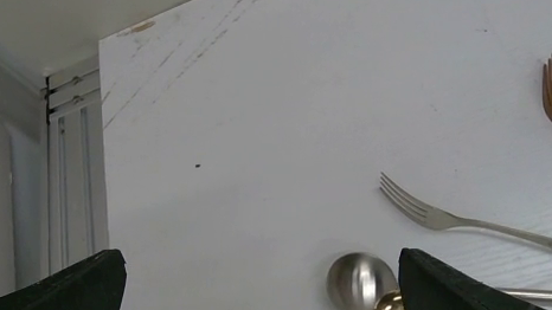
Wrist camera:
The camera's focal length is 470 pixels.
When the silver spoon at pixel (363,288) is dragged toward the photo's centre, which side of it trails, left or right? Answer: Right.
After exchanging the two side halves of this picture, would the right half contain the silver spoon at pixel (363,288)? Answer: No.
